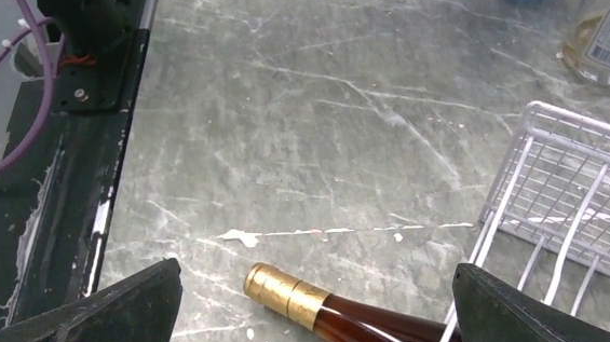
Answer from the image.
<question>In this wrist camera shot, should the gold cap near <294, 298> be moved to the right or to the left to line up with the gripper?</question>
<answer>right</answer>
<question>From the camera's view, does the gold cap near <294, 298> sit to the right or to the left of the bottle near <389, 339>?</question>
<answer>left</answer>
